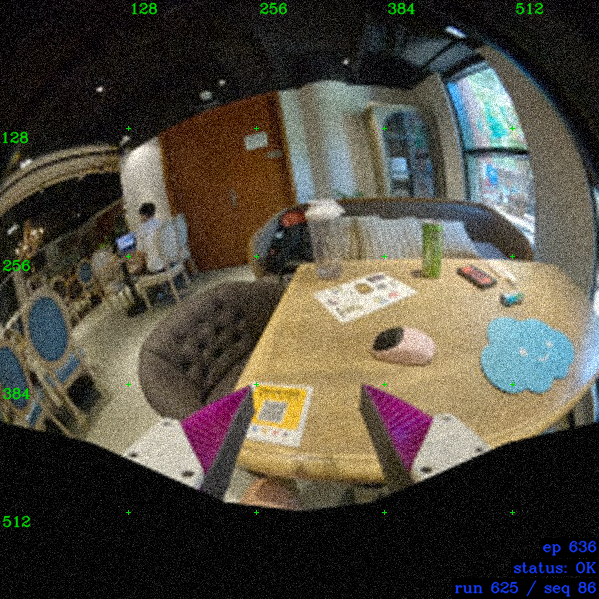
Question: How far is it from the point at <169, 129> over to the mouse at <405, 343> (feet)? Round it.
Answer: 13

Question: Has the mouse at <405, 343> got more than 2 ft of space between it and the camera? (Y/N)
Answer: N

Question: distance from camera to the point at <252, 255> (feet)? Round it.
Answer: 4

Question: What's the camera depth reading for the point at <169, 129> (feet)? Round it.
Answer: 8

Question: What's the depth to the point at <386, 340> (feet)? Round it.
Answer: 1

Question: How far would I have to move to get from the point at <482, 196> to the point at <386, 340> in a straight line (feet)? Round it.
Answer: 8

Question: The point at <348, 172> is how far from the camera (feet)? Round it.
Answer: 8

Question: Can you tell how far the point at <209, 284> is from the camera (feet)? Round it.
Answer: 10

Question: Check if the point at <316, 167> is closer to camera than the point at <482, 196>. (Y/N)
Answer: N

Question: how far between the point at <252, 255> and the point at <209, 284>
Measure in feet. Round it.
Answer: 6

